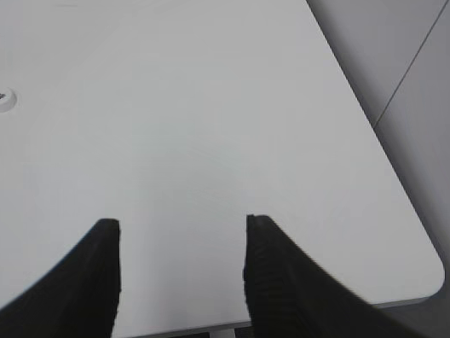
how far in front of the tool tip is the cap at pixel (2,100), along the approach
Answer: 335 millimeters forward.
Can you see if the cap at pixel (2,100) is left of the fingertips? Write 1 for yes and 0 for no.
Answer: 1
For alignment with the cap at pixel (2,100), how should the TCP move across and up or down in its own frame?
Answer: 186 millimeters left, then 53 millimeters down.
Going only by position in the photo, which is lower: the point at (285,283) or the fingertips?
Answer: The point at (285,283).
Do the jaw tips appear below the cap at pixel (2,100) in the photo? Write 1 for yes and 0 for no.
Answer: 1.
